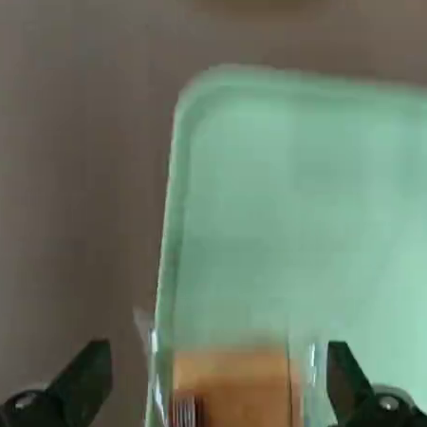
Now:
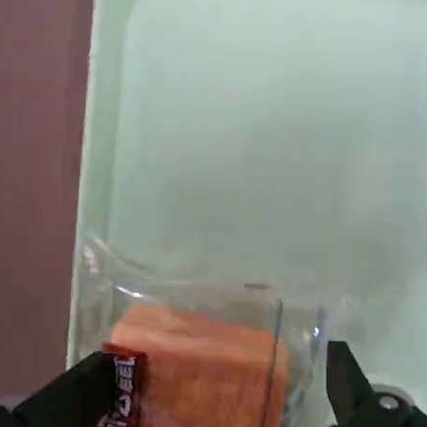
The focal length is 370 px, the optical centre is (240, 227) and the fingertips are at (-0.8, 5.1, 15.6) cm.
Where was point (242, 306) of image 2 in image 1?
[260, 338]
